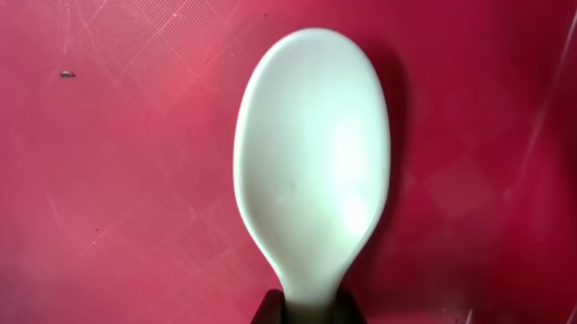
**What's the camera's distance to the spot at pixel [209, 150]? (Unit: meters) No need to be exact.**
~0.09 meters

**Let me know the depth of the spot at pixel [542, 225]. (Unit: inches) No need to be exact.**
~3 inches

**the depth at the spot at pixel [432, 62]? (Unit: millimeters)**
~73 millimeters

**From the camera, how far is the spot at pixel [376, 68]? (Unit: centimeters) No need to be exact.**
~8 centimeters

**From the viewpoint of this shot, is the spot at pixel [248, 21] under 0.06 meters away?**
no

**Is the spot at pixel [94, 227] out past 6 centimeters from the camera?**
yes

